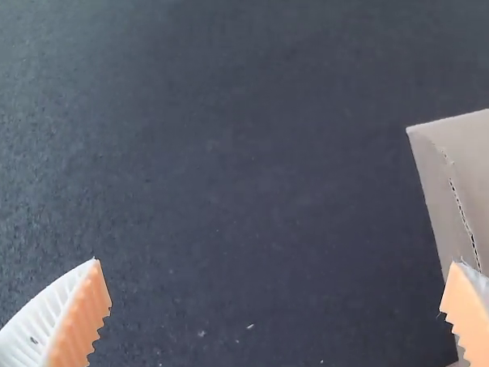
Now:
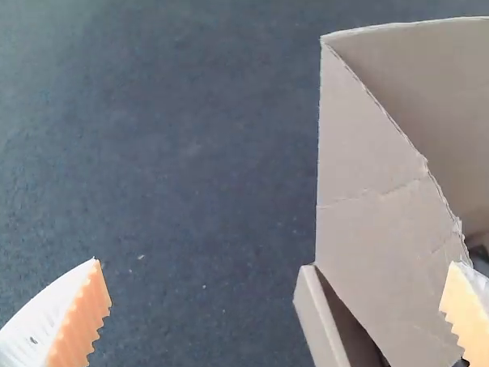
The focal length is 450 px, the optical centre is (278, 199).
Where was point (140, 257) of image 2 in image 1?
[250, 325]
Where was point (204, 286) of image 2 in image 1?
[323, 361]
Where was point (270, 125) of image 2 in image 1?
[395, 174]
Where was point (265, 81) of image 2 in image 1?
[387, 117]
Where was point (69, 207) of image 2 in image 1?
[158, 257]
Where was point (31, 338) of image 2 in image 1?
on the gripper
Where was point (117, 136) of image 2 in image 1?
[216, 171]
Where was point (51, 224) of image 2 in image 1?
[135, 276]
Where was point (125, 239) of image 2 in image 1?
[231, 303]
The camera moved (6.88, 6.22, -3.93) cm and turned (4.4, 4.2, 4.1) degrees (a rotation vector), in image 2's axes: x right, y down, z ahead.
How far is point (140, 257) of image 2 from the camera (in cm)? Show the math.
Same point in image 1: (250, 325)
Lens distortion: too large to triangulate
Estimated depth ≈ 30.9 cm
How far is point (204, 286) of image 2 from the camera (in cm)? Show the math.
Same point in image 1: (323, 361)
Lens distortion: too large to triangulate
Estimated depth ≈ 30.2 cm
